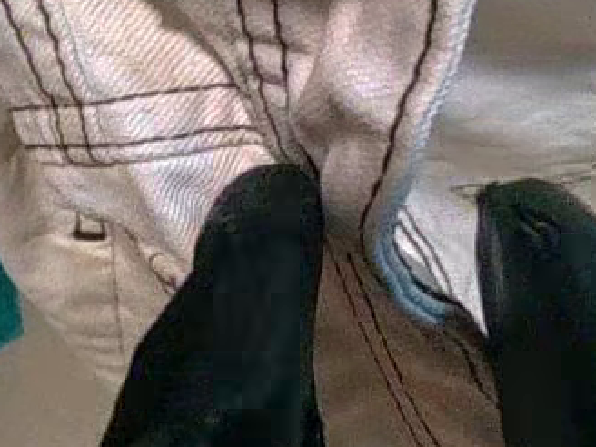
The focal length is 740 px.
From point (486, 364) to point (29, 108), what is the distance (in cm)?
7.6

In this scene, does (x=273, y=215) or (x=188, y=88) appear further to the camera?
(x=188, y=88)

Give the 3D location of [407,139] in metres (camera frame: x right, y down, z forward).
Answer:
(0.012, -0.009, 0.077)

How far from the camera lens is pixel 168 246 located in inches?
4.79

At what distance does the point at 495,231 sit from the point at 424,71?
0.074 feet

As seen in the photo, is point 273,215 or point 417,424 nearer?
point 273,215

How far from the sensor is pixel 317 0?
0.08 meters

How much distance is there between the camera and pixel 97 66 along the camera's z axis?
10.5cm

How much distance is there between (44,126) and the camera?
114mm

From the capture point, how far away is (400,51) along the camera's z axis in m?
0.07

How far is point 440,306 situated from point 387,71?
35 millimetres

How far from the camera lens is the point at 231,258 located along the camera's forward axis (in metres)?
0.07

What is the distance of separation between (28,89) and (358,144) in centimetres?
5.6

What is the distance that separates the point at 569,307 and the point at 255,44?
0.05 m

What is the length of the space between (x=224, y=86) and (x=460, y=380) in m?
0.05

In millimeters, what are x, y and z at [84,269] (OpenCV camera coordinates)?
(-44, 9, 158)

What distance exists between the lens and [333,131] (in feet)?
0.28

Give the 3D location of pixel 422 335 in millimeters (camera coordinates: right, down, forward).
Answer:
(17, 15, 99)

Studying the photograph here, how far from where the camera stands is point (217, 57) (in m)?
0.10

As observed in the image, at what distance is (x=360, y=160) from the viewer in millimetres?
82
